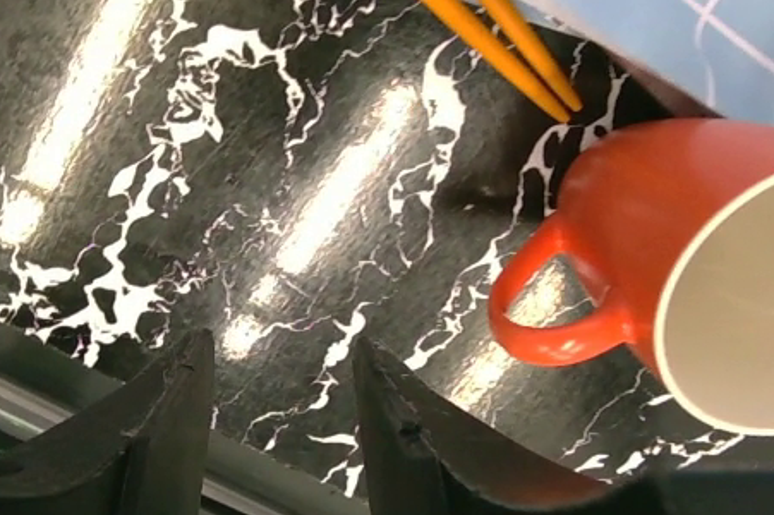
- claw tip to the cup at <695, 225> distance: 0.11 metres
